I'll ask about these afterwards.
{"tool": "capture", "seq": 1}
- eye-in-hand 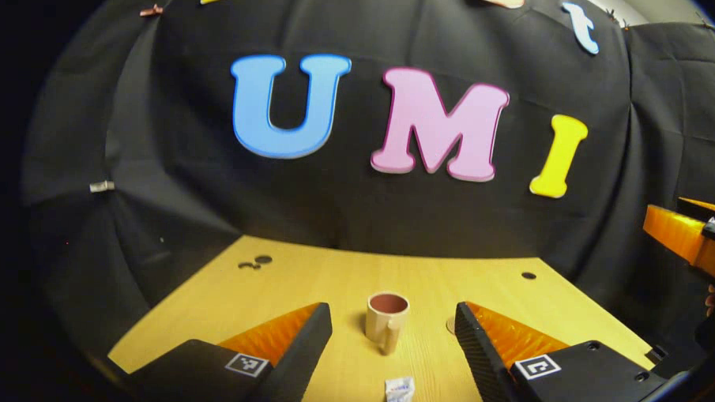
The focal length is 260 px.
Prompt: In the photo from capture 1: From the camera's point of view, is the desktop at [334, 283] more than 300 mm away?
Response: yes

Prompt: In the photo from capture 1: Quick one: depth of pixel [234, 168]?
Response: approx. 718 mm

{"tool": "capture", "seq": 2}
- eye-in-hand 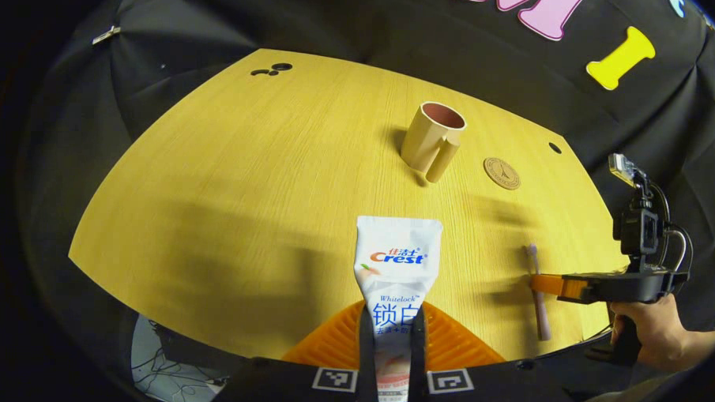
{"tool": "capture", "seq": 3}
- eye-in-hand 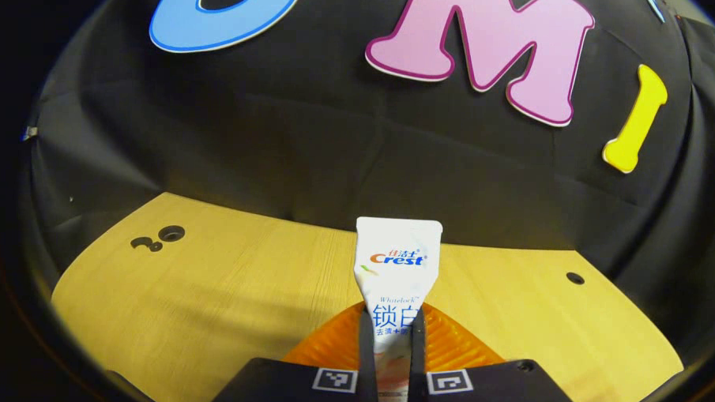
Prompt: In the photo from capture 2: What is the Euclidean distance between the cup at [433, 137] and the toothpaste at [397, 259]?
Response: approx. 267 mm

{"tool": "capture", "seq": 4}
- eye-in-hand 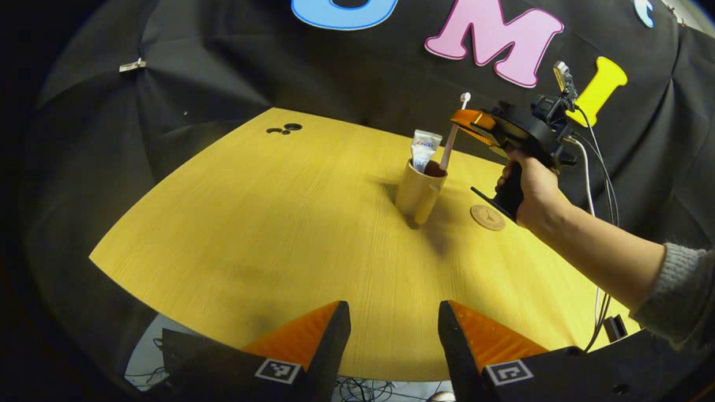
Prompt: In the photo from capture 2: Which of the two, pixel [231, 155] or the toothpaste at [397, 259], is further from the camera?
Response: pixel [231, 155]

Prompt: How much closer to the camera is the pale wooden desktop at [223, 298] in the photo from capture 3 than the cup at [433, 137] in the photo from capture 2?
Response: 67 mm

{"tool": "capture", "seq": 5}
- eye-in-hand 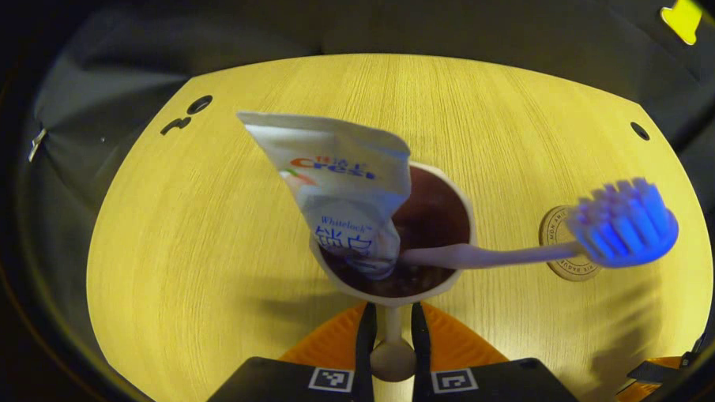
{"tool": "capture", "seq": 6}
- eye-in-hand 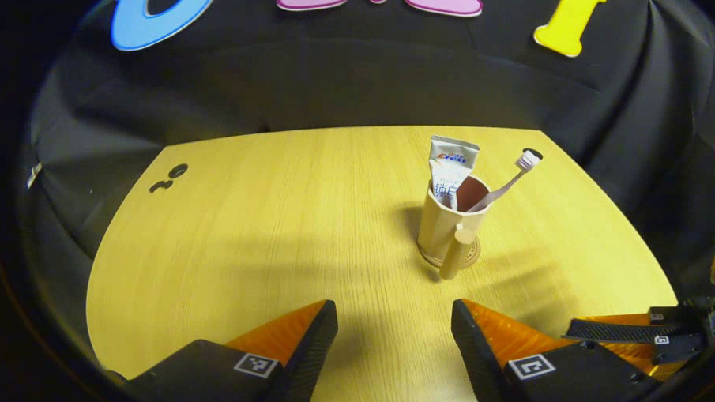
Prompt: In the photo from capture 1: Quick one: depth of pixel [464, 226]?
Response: approx. 742 mm

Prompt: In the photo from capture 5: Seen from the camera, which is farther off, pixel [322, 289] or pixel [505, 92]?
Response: pixel [505, 92]

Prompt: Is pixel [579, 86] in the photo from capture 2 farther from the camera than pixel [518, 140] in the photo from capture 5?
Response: yes

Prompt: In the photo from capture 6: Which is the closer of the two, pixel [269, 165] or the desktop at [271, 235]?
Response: the desktop at [271, 235]

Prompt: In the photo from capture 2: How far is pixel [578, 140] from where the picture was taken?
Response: approx. 643 mm

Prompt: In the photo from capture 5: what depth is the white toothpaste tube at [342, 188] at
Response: approx. 80 mm

